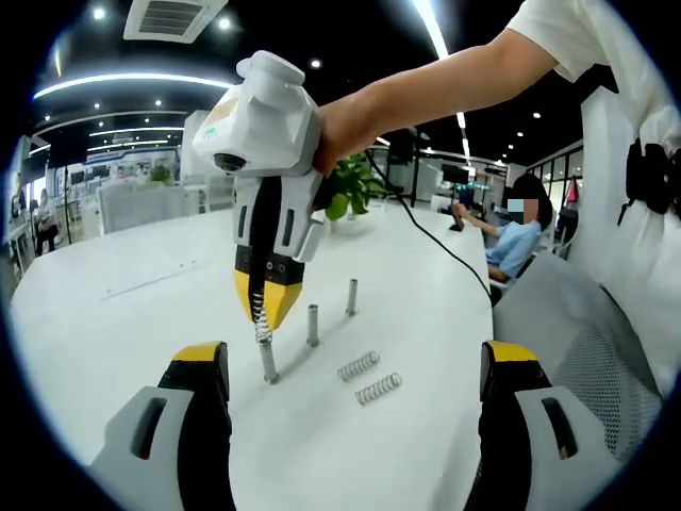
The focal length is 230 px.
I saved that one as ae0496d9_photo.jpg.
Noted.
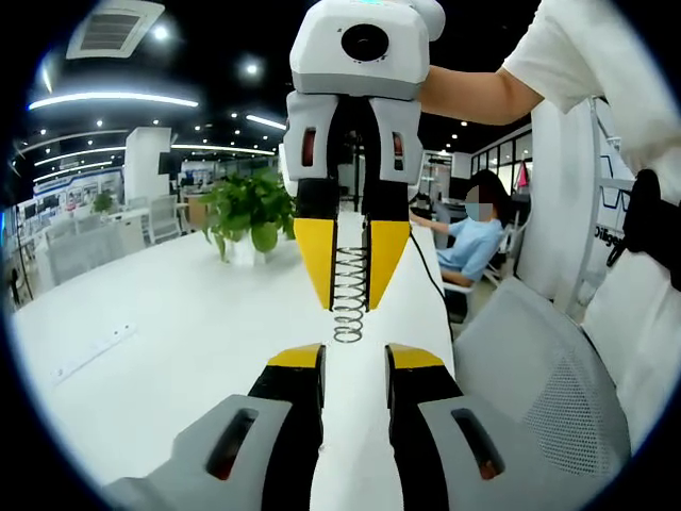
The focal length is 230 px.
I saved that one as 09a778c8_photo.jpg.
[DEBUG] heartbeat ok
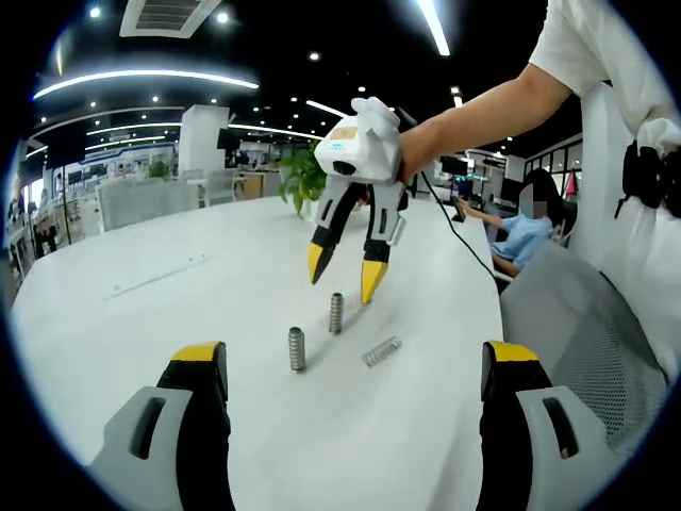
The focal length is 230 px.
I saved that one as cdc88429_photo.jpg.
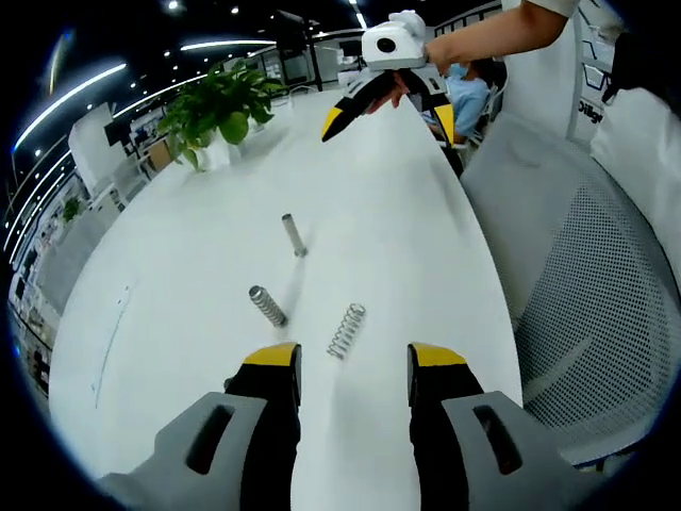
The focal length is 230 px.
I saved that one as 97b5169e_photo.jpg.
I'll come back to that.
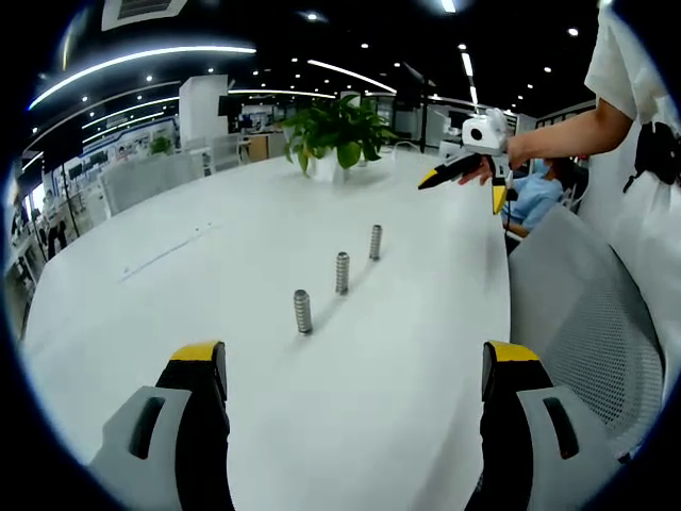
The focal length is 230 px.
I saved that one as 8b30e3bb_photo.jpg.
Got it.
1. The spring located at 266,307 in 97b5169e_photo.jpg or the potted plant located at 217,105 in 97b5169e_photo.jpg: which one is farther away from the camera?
Looks like the potted plant.
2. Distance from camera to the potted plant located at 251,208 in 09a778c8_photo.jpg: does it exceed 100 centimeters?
no
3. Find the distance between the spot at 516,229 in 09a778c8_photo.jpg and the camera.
Roughly 222.0 centimeters from the viewpoint.
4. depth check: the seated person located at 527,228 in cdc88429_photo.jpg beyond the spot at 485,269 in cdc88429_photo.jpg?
yes
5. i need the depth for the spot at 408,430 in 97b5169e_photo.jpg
Approximately 13.0 centimeters.
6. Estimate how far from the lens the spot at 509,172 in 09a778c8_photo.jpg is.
Around 373.9 centimeters.
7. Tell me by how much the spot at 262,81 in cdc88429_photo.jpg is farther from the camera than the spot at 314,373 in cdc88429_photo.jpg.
About 327.2 centimeters.
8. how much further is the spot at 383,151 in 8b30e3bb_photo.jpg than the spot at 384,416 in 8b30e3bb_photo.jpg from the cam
137.9 centimeters more distance.
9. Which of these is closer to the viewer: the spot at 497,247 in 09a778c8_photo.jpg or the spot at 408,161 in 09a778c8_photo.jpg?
Going with the spot at 408,161 in 09a778c8_photo.jpg.
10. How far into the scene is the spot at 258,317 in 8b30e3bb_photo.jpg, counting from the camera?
Maybe 24.8 centimeters.
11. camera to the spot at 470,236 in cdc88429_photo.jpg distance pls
Close to 84.5 centimeters.
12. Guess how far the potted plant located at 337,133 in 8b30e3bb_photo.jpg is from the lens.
Maybe 61.2 centimeters.
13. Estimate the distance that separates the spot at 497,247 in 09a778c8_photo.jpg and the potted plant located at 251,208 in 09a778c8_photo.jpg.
Close to 101.0 centimeters.
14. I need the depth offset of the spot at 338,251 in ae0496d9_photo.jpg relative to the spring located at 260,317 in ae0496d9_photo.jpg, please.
It's 44.4 centimeters farther away.
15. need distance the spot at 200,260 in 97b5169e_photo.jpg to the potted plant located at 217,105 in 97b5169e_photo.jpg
~38.9 centimeters
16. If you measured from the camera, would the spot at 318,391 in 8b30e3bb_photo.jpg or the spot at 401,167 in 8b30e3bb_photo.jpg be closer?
the spot at 318,391 in 8b30e3bb_photo.jpg
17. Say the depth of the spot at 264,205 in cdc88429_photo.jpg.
Depth: 103.5 centimeters.
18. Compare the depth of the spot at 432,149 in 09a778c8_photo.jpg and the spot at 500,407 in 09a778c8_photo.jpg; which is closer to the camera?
Going with the spot at 500,407 in 09a778c8_photo.jpg.
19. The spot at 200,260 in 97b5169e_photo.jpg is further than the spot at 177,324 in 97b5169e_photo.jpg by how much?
7.5 centimeters, approximately.
